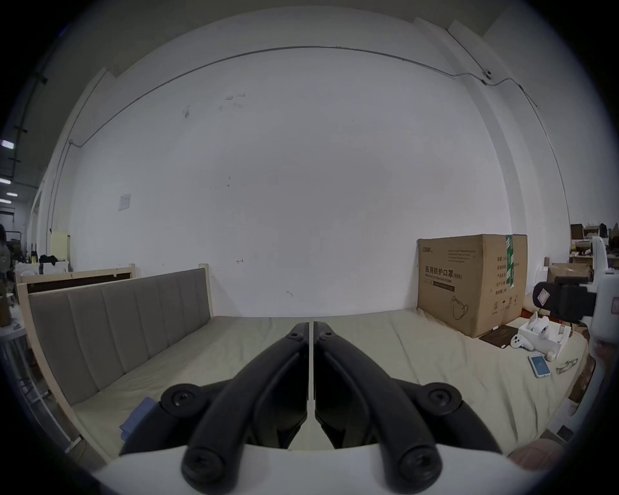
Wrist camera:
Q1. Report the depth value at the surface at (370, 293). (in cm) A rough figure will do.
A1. 120 cm

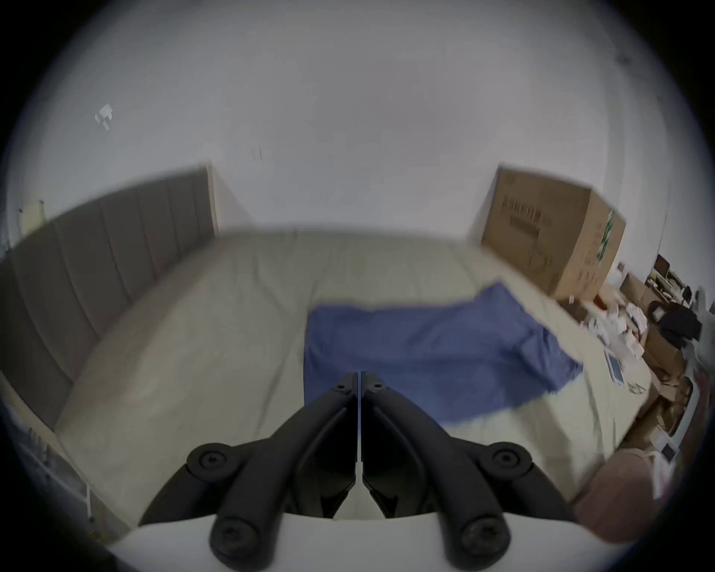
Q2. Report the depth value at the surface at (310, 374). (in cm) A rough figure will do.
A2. 34 cm

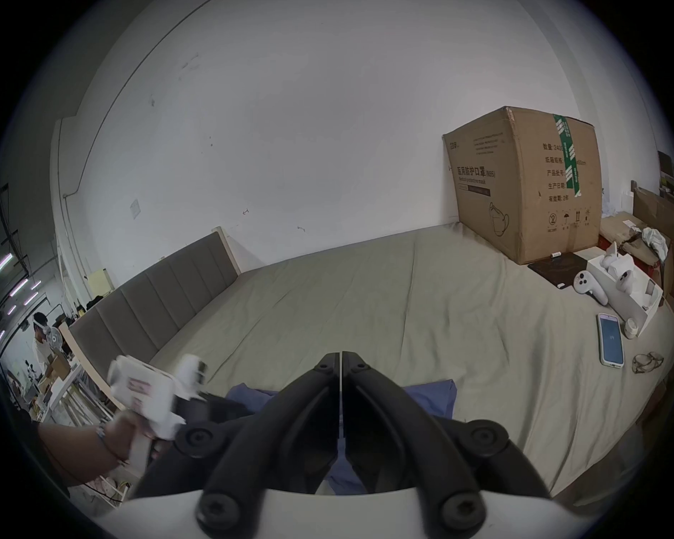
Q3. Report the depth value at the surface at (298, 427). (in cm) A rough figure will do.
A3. 5 cm

